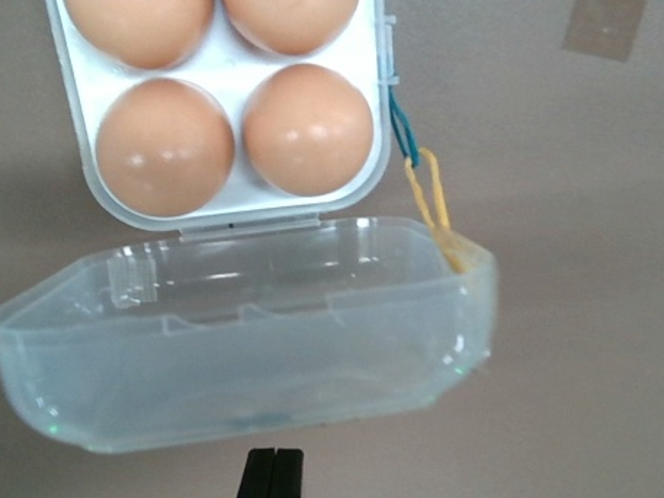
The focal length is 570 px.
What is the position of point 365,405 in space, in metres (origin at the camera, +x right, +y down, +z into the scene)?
(0.006, 0.031, 0.109)

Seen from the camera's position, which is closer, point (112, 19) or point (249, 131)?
point (112, 19)

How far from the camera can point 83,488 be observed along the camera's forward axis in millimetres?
254

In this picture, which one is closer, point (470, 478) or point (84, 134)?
point (84, 134)

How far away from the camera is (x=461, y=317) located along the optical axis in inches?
4.29

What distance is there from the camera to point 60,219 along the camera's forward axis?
21.7 cm

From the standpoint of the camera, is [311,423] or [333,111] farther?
[333,111]

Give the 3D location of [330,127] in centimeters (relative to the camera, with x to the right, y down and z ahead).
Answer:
(-0.1, -3.6, 16.8)

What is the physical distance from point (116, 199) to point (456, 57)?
13.9cm

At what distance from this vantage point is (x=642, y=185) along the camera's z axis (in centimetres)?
25.2

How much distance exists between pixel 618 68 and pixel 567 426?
172 millimetres

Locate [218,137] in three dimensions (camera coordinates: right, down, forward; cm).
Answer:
(-3.4, -3.4, 17.0)

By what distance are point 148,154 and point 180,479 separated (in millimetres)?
171

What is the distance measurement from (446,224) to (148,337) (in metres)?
0.17

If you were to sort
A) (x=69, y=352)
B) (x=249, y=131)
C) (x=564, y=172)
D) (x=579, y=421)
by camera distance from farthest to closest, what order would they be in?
(x=579, y=421)
(x=564, y=172)
(x=249, y=131)
(x=69, y=352)

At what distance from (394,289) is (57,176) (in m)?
0.16

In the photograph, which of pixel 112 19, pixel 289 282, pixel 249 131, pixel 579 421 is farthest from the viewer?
pixel 579 421

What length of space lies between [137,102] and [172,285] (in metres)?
0.06

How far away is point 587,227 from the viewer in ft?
0.84

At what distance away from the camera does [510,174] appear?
0.792ft

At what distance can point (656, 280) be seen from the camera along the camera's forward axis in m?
0.27

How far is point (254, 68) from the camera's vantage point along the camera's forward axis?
180 millimetres

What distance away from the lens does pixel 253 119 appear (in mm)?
173
